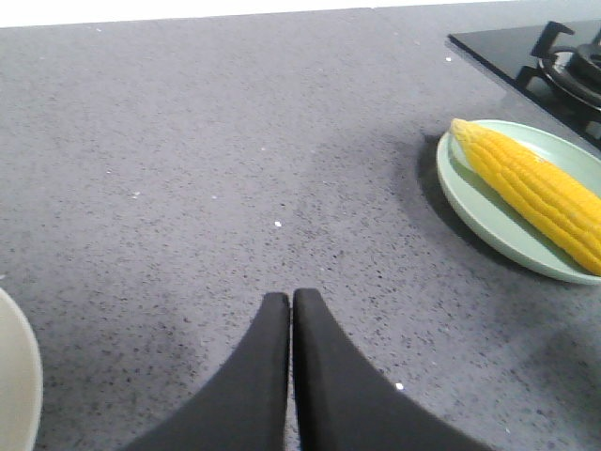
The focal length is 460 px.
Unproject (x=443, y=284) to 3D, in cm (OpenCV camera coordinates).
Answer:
(11.4, 5.9, 34.6)

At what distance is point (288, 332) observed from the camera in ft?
0.315

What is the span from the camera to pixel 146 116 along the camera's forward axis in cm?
41.9

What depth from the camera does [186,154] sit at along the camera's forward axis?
39.3 centimetres

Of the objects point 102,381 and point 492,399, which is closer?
point 102,381

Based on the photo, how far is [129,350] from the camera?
267 millimetres

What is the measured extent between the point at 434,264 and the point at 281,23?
15.49 inches

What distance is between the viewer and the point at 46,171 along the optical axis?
35.0cm

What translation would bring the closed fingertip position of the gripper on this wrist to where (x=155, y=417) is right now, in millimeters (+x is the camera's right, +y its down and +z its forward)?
(-71, 81, 124)

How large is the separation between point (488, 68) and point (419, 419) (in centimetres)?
65.3

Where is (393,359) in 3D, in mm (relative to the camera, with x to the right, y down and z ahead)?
(66, 98, 295)

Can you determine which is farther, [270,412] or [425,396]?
[425,396]

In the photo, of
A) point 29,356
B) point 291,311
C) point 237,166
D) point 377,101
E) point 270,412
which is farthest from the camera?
point 377,101

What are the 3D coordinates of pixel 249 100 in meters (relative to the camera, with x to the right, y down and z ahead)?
(-0.041, -0.106, 0.468)

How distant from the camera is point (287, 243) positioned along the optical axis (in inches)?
13.58

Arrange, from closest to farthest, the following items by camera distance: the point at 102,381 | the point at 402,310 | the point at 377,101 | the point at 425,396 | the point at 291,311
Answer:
the point at 291,311 < the point at 102,381 < the point at 425,396 < the point at 402,310 < the point at 377,101

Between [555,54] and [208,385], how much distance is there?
0.728 m

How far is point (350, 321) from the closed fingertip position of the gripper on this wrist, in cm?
19.7

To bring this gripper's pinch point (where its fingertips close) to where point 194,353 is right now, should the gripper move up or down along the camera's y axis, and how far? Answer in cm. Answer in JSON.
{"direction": "down", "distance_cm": 5.7}

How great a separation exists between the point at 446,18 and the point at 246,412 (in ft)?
2.546

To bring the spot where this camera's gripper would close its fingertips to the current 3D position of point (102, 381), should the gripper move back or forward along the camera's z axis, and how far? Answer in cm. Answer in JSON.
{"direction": "forward", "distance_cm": 13.1}

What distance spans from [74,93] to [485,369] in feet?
1.315

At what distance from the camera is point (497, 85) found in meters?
0.596

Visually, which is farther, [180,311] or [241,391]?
[180,311]

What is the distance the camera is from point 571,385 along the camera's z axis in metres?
0.306

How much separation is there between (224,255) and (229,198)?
5.6 cm

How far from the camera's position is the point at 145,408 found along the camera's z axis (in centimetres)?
24.7
